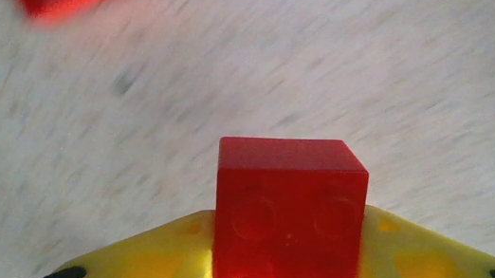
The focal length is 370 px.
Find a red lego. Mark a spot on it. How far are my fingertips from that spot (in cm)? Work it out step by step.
Where the fingertips would meet: at (284, 229), depth ~ 9.3 cm
Red lego: at (291, 195), depth ~ 7.6 cm
Ahead = object depth - fingertip depth = 7.6 - 9.3 = -1.7 cm
Right of the fingertips ~ 0.1 cm
Down from the fingertips ~ -1.3 cm
Total distance = sqrt(ahead**2 + right**2 + down**2) = sqrt((-1.7)**2 + 0.1**2 + (-1.3)**2) = 2.1 cm
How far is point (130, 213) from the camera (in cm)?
15.3
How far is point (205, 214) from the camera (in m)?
0.09
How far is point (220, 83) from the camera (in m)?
0.16
